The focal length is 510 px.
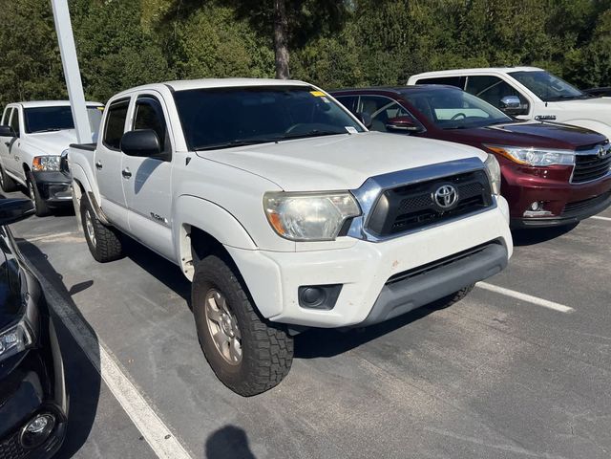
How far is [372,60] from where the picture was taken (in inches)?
1538

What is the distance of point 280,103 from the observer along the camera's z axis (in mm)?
4160

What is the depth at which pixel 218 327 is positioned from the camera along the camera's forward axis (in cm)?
325

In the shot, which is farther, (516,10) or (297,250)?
(516,10)

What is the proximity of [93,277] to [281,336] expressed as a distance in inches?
128

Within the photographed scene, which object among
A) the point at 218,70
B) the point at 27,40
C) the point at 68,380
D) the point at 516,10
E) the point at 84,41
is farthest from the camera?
the point at 516,10

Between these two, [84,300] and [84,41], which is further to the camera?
[84,41]

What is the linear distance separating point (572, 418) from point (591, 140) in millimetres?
3389

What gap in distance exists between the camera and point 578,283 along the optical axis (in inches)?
174

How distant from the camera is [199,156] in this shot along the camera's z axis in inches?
132

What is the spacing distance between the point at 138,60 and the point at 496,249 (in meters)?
27.3

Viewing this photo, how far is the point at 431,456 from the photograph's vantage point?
98.7 inches

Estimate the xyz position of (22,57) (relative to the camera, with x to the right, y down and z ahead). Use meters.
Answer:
(-11.99, -7.26, 21.61)

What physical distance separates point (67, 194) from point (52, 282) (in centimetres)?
287

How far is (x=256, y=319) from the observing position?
9.14 feet

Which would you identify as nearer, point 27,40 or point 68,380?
point 68,380

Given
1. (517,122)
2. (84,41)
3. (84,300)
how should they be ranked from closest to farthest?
(84,300), (517,122), (84,41)

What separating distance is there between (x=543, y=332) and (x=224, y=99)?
9.53 ft

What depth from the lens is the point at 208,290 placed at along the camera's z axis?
3.17 metres

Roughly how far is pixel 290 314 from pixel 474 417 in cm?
116

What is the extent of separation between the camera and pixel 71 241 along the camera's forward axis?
681 cm

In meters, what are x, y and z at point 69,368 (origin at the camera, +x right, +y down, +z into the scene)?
(-1.63, 0.96, 3.53)

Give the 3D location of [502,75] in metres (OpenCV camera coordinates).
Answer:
(3.08, -2.41, 7.98)
